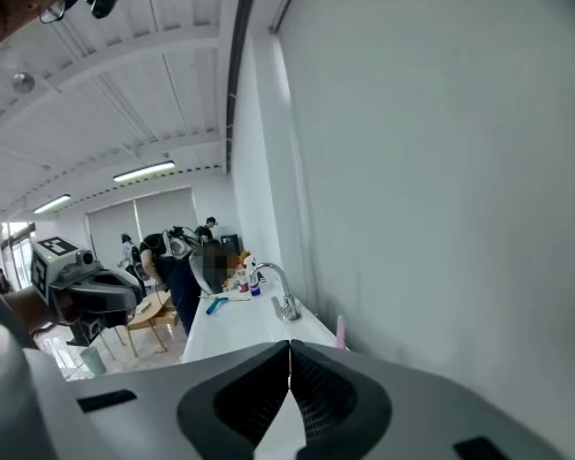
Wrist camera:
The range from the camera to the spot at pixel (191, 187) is 3978 mm.
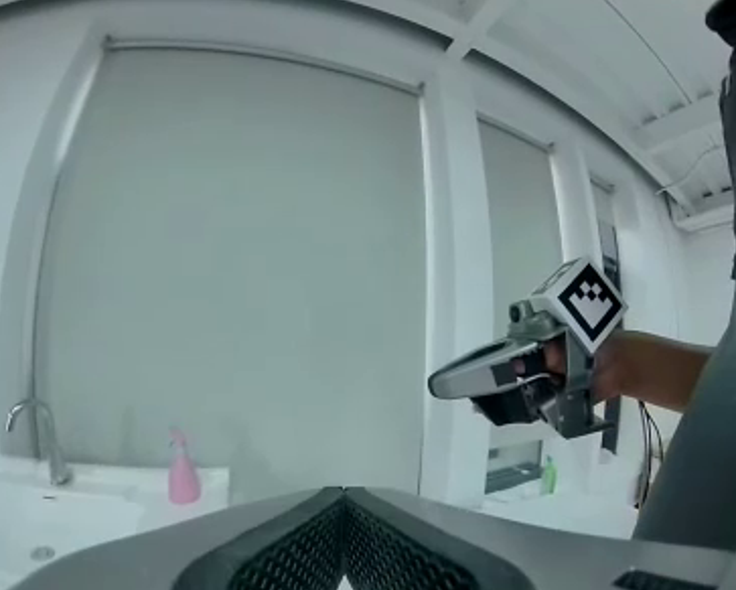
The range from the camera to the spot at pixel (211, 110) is 1107 mm.
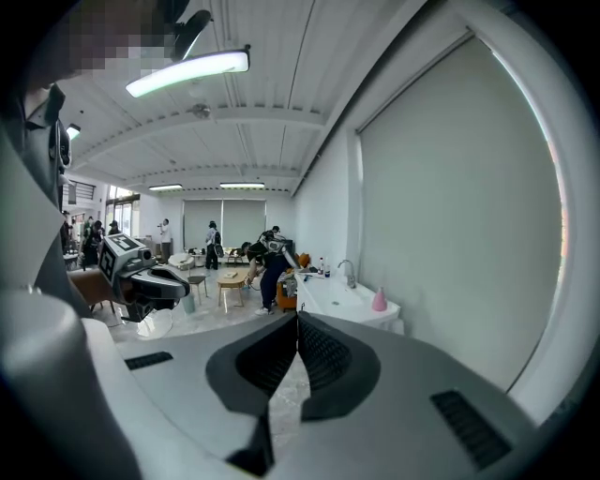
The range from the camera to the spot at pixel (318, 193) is 2476 mm.
